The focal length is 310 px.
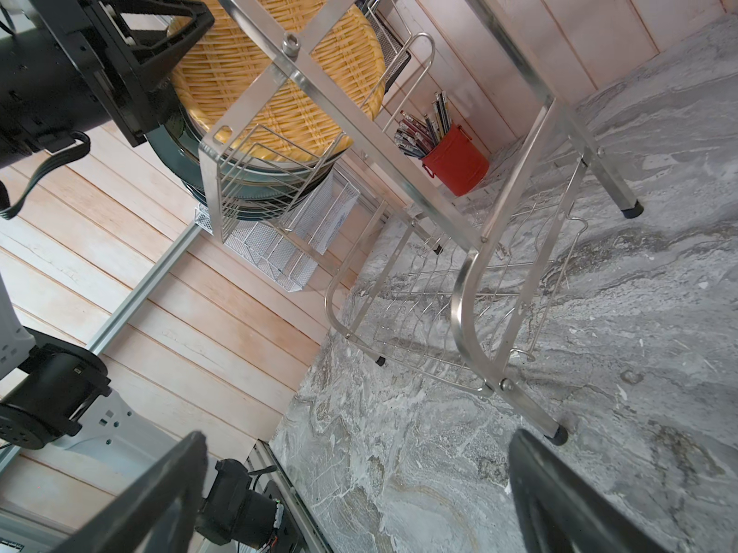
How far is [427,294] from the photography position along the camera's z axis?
0.557 meters

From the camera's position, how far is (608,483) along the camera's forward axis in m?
0.227

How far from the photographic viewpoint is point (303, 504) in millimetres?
488

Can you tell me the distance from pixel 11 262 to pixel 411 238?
86.1cm

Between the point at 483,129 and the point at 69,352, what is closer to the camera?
the point at 69,352

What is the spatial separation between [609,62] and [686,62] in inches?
4.87

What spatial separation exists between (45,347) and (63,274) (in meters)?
0.431

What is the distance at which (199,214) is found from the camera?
2.438ft

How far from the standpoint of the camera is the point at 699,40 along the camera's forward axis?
0.396 meters

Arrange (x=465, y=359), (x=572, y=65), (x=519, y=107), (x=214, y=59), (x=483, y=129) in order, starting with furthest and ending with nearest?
(x=483, y=129), (x=519, y=107), (x=572, y=65), (x=214, y=59), (x=465, y=359)

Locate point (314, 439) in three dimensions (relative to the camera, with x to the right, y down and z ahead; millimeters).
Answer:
(-104, 284, 579)

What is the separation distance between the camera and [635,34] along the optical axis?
1.495 ft

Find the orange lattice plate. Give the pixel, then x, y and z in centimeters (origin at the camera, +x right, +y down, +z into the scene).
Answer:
(297,117), at (-6.6, -13.6, 27.7)

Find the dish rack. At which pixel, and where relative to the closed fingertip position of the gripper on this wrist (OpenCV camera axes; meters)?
(467, 288), offset (0.075, -0.041, 0.131)

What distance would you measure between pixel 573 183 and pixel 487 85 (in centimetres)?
39.5

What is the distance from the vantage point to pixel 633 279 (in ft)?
0.961

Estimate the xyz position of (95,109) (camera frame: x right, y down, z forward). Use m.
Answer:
(-0.189, -0.108, 0.204)

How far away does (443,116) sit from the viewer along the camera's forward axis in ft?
1.941

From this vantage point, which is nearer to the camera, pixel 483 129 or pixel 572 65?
pixel 572 65
